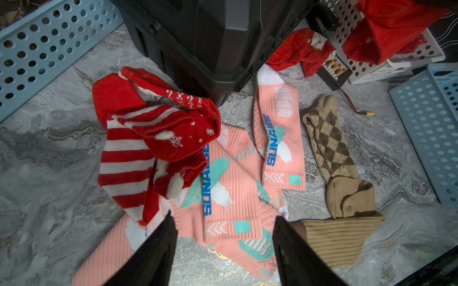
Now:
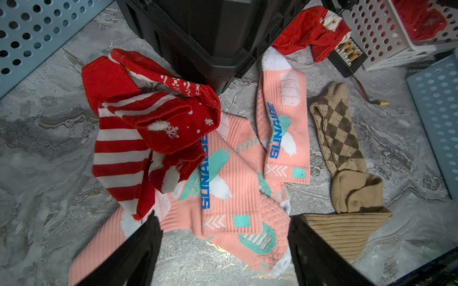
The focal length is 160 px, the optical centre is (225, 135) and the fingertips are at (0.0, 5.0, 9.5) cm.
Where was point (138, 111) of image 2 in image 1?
[145, 123]
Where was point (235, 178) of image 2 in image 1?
[235, 185]
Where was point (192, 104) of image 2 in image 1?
[195, 116]
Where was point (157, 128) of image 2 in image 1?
[164, 137]
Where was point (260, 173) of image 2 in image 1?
[258, 180]
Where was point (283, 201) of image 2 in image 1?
[281, 207]
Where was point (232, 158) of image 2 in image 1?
[232, 165]
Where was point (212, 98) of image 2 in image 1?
[213, 110]
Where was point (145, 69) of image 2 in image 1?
[152, 85]
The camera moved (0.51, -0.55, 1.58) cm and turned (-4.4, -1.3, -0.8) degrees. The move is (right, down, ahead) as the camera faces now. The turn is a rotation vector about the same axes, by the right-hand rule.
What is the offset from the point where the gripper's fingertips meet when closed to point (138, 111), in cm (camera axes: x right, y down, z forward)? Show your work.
Same point in image 1: (145, 123)
Lens distortion: small
Without the rotation = (145, 123) rotated by (4.4, 1.3, 0.8) degrees = (149, 110)
Parallax in x = 149 - 138 = 11 px
Pixels from centre = 149 - 225 = -76 px
Depth = (focal length · move right - pixels from centre · move ahead) / parallax = (160 · 0.51 - (-76) · 1.58) / 11 = (81.6 - (-120.08)) / 11 = 201.68 / 11 = 18.3 cm
Right of the camera ≈ -9.9 cm
Down from the camera ≈ -2.5 cm
Offset = (right, down, depth) - fingertips = (-9.9, -2.5, 18.3) - (0.0, 5.0, 9.5) = (-9.9, -7.5, 8.8) cm
Between the fingers? no
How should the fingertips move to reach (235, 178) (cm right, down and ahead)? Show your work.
Same point in image 1: (235, 185)
Lens distortion: small
Without the rotation = (235, 185) rotated by (4.4, 1.3, 0.8) degrees = (238, 172)
Parallax in y = 172 - 178 = -6 px, too small to triangulate
Depth by eye ≈ 21.6 cm
Right of the camera ≈ 1.4 cm
Down from the camera ≈ 5.5 cm
Offset = (right, down, depth) - fingertips = (1.4, 5.5, 21.6) - (0.0, 5.0, 9.5) = (1.4, 0.5, 12.1) cm
Between the fingers? no
